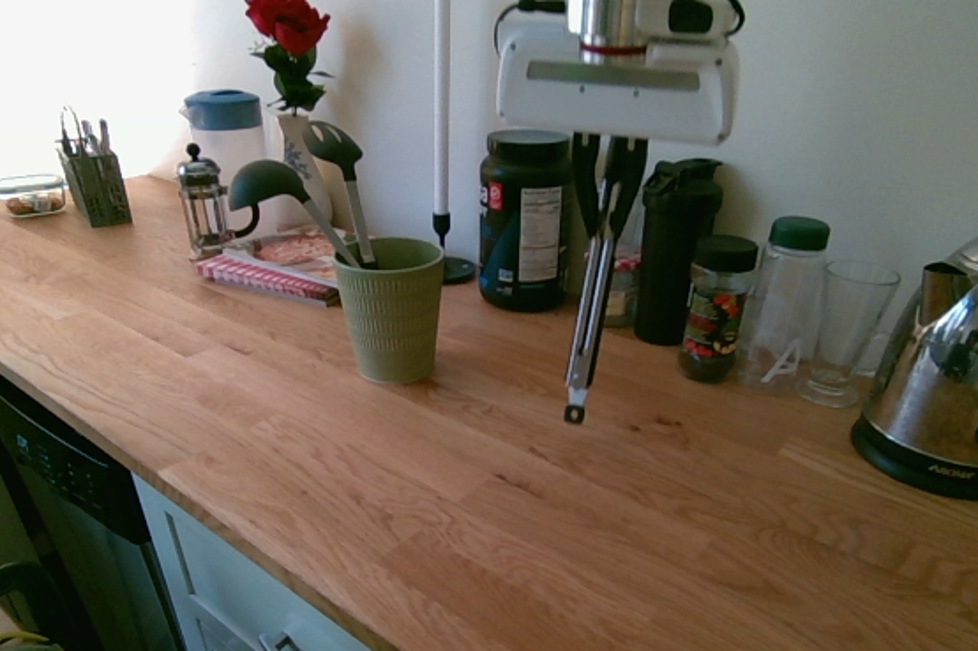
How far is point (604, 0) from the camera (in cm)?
50.1
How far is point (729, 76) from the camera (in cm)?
51.5
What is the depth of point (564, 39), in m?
0.55
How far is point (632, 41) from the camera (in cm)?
52.5
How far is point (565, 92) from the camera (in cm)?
57.4
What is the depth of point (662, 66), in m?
0.53
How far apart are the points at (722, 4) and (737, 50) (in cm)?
3.6
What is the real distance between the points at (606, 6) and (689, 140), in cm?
12.1
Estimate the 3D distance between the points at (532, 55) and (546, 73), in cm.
1.8
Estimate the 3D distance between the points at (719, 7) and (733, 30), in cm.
1.9
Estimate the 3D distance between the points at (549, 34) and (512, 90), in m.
0.05
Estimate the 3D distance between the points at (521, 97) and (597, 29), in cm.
9.4
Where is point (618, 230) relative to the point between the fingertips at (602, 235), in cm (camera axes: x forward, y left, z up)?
-2.1, -1.1, -0.1
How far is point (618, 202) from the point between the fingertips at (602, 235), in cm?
4.2
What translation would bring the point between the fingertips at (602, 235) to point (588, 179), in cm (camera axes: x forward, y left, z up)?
-3.7, 1.9, 4.0
